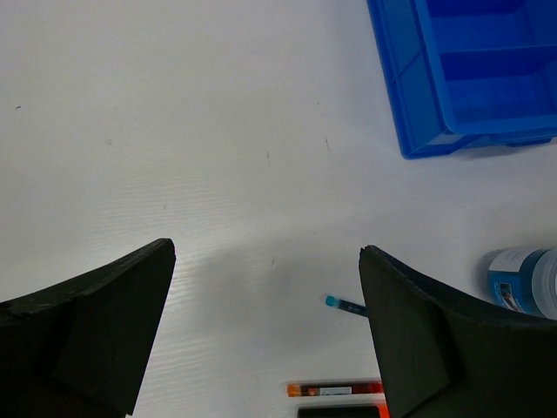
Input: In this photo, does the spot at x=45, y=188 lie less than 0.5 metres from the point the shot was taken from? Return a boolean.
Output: True
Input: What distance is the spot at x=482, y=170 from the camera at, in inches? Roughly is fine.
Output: 15
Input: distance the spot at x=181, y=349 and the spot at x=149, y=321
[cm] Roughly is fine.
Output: 20
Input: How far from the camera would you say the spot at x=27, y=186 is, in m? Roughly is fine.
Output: 0.31
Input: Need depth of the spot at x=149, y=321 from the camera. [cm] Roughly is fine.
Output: 12
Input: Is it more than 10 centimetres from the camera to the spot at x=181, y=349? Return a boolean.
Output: True
